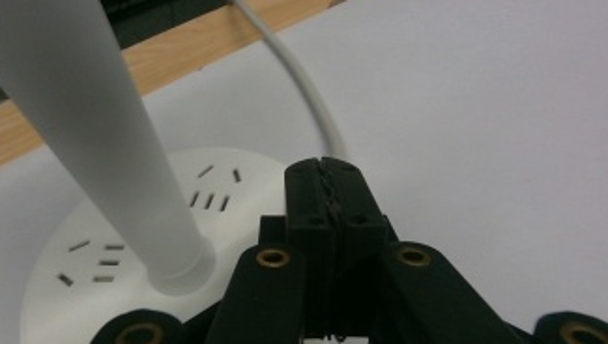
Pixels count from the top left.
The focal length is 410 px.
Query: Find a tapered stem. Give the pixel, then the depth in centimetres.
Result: 86,114, 8.0 cm
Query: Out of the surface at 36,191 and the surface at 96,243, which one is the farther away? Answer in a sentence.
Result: From the camera's viewpoint, the farther of the surface at 36,191 and the surface at 96,243 is the surface at 36,191.
